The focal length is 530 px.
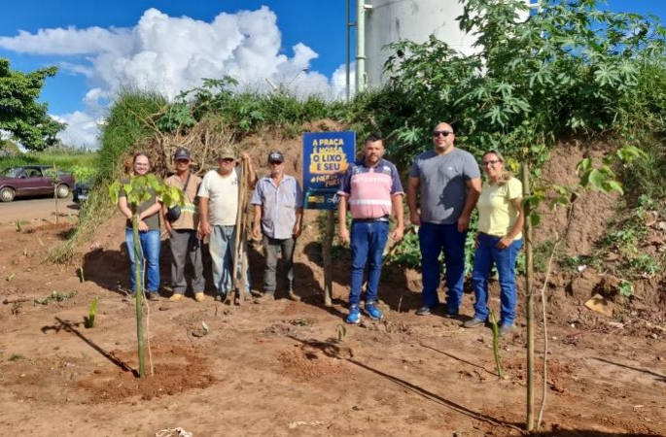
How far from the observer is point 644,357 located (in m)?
4.44

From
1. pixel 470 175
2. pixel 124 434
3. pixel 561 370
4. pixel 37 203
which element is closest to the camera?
pixel 124 434

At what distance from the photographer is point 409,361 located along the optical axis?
4.32m

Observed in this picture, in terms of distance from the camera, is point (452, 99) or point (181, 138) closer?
point (452, 99)

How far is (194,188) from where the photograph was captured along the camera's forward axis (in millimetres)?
6113

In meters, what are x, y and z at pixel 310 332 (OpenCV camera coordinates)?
(-0.21, 1.08, 5.06)

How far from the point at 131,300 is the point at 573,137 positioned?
19.9 ft

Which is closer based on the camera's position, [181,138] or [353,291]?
[353,291]

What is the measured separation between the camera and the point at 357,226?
17.2ft

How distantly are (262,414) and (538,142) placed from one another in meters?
5.34

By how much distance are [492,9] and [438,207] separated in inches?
121

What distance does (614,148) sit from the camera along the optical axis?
22.7 ft

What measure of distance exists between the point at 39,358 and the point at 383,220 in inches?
127

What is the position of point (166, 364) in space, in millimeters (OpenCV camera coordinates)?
(-1324, 1165, 4250)

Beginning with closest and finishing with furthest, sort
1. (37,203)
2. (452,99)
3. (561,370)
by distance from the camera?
1. (561,370)
2. (452,99)
3. (37,203)

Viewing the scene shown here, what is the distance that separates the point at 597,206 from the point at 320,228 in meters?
3.60

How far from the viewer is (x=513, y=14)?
673cm

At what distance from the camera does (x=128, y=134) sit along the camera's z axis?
920cm

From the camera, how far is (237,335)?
5023 mm

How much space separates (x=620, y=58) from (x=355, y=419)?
19.3ft

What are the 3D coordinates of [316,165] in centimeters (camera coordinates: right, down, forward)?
(-18, -58, 589)

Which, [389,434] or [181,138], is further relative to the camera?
[181,138]

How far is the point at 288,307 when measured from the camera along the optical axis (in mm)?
5902
